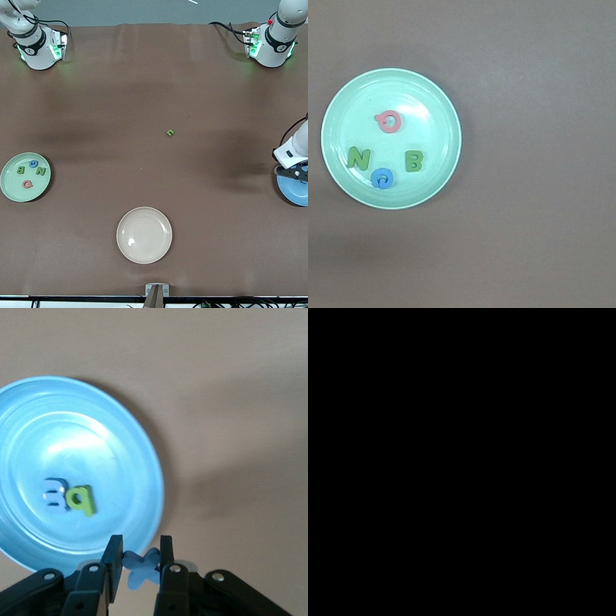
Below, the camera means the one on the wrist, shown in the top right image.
- will need to grip the green plate at 433,106, how wide is it
(in cm) Just the number.
= 19.9
- The green plate at 433,106 is how far from the camera? (in cm) Just the number.
= 56.3
